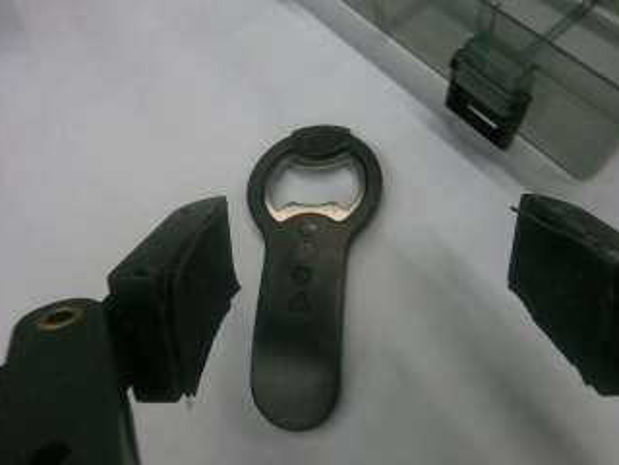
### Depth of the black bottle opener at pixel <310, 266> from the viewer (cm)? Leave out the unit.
13.2

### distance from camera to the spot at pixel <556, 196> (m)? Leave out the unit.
0.131

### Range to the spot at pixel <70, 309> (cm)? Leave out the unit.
7.3

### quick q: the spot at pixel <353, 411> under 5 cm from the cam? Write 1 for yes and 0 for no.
0

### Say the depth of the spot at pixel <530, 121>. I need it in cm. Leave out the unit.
12.7

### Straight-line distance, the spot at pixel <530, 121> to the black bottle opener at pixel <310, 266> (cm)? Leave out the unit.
8.3

